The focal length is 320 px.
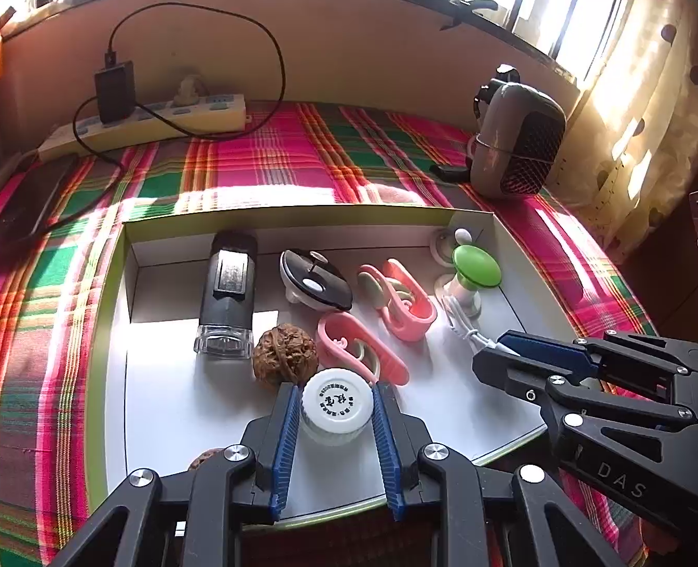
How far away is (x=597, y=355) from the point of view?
12.3cm

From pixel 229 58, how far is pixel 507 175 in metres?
0.372

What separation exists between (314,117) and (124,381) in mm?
371

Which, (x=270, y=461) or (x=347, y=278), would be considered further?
(x=347, y=278)

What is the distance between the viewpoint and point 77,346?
12.1 centimetres

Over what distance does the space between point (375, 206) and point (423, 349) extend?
0.283ft

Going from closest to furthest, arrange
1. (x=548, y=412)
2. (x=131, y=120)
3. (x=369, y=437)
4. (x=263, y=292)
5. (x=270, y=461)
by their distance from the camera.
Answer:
(x=270, y=461) < (x=548, y=412) < (x=369, y=437) < (x=263, y=292) < (x=131, y=120)

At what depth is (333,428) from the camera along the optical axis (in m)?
0.103

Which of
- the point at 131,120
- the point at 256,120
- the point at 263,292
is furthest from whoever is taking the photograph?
the point at 256,120

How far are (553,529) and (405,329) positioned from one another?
0.122 metres

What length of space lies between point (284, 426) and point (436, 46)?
1.755ft

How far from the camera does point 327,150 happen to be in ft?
1.010

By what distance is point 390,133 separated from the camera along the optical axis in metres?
0.387

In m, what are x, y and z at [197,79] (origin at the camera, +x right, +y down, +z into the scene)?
(-0.199, -0.284, 0.334)

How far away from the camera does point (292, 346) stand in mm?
125

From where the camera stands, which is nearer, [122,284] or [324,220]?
[122,284]

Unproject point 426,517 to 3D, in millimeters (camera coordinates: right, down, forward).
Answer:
(20, 58, 62)

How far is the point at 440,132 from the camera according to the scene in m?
0.447

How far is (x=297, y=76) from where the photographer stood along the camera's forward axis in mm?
384

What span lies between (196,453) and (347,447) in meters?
0.064

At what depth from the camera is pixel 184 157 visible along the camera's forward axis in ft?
0.830

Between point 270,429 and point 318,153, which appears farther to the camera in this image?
point 318,153

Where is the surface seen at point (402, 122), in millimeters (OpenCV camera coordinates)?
(83, -245, 437)
